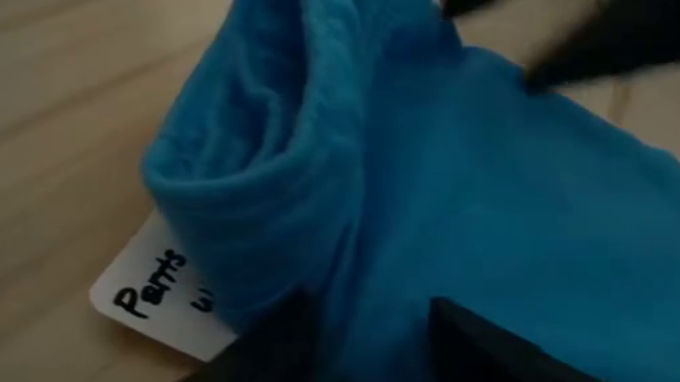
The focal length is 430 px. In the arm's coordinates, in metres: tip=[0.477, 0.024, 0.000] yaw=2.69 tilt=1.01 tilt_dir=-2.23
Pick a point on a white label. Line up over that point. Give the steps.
White label: at (159, 297)
Spot straight below the gripper: (376, 320)
Gap right in the image ≈ -0.051 m
Gap up in the image ≈ -0.006 m (as if seen from straight overhead; perspective puts the point's pixel above the landing spot)
Image right, in the arm's axes = (cos(yaw), sin(yaw)) = (cos(2.69), sin(2.69)) = (-0.900, 0.436)
Image up, in the arm's axes = (-sin(yaw), cos(yaw)) = (-0.436, -0.900)
Move = gap right * image right + gap up * image up = -0.051 * (-0.900, 0.436) + (-0.006) * (-0.436, -0.900) = (0.049, -0.017) m
New position = tip + move = (0.477, 0.024) + (0.049, -0.017) = (0.526, 0.007) m
Distance to move = sqrt(0.049^2 + (-0.017)^2) = 0.052 m
Already lined up (within 0.02 m)? 0.052 >= 0.02, so no
